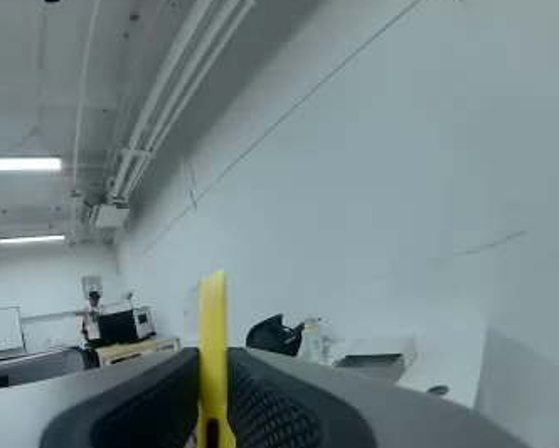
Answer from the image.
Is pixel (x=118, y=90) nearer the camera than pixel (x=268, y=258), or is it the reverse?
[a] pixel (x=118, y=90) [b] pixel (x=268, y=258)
[b] pixel (x=268, y=258)
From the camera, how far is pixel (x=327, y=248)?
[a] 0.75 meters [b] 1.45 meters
[b] 1.45 meters
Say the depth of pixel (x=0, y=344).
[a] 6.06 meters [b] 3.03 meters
[b] 3.03 meters
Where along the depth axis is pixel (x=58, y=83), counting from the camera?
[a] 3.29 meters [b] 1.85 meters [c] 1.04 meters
[b] 1.85 meters
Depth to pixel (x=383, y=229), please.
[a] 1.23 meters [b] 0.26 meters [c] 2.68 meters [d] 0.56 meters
[a] 1.23 meters
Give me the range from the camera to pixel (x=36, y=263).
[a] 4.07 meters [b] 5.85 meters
[a] 4.07 meters
